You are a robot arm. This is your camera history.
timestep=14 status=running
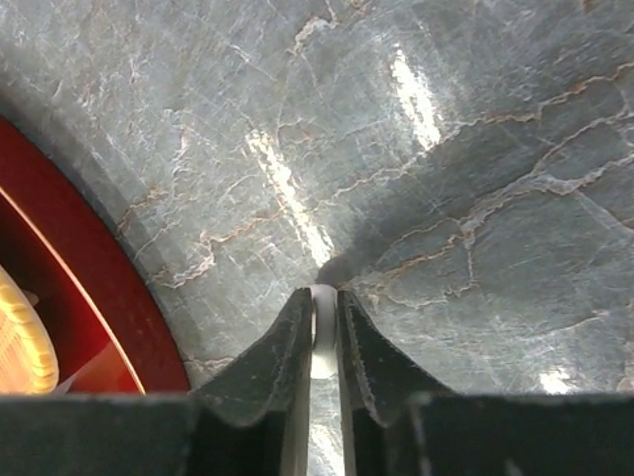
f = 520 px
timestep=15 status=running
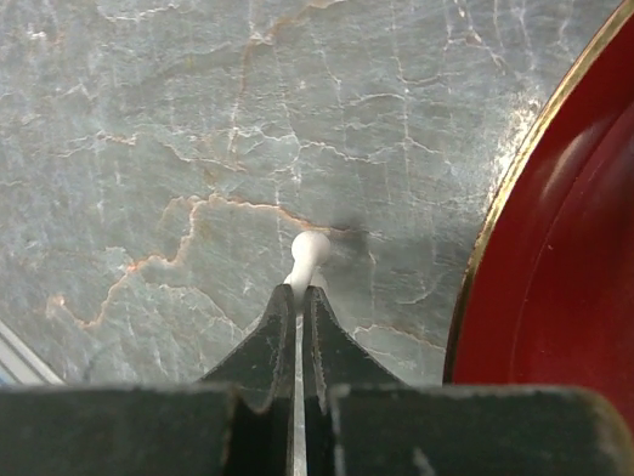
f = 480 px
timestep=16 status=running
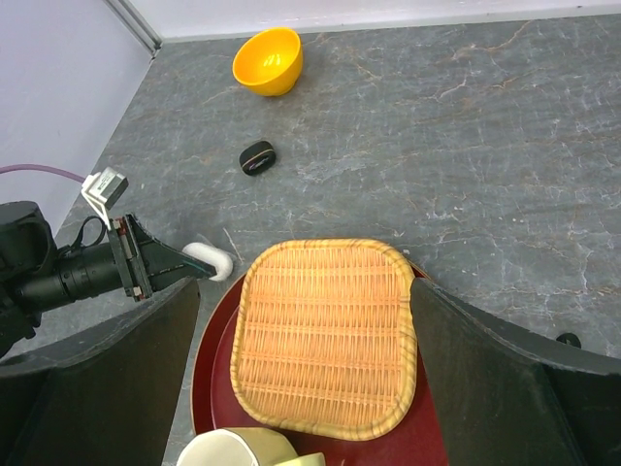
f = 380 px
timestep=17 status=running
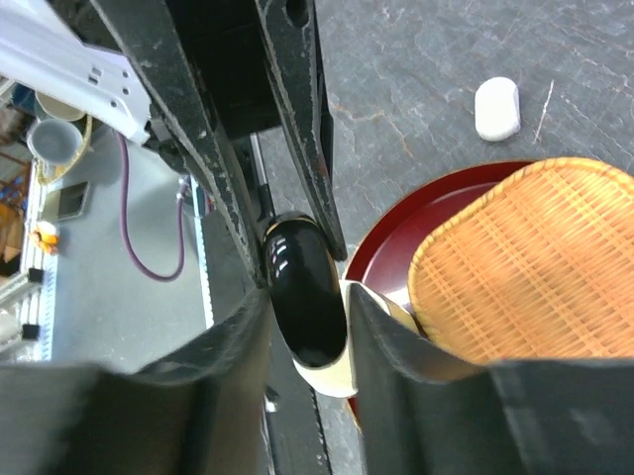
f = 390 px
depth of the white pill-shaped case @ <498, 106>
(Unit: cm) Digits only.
37.0
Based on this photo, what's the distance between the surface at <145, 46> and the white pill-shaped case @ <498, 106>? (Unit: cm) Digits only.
34.9
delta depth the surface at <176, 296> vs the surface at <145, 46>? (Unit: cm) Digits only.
42.3
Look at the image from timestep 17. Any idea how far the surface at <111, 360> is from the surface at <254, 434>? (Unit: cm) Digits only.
55.0
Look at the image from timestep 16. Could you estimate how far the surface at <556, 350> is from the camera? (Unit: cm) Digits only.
7.7
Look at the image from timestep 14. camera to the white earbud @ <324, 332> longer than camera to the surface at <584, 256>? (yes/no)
yes
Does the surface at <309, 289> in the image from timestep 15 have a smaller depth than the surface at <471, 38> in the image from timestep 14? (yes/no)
no
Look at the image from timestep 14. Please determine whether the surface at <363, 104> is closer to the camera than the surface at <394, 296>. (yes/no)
yes
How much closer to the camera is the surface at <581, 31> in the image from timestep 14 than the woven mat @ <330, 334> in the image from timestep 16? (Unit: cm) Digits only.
31.2
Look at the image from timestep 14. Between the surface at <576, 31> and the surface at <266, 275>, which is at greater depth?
surface at <266, 275>
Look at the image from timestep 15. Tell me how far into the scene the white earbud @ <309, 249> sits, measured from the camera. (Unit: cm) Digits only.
15.0
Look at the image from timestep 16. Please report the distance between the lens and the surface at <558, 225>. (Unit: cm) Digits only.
38.3
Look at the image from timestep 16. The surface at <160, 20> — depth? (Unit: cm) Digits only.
78.6
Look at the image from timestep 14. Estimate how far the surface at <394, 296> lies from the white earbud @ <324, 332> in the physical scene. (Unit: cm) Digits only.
2.3
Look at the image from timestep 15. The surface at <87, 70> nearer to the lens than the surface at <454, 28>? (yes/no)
no
